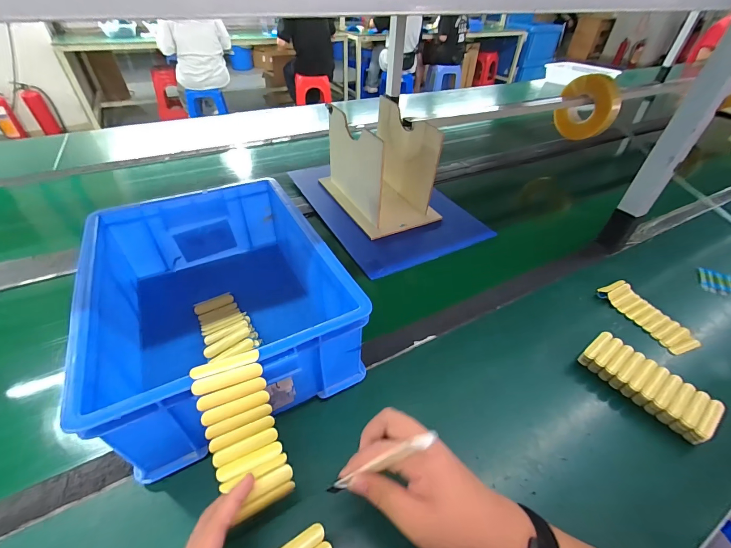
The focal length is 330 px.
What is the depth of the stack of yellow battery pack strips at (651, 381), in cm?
47.1
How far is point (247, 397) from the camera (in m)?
0.392
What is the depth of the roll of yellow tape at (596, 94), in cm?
104.1
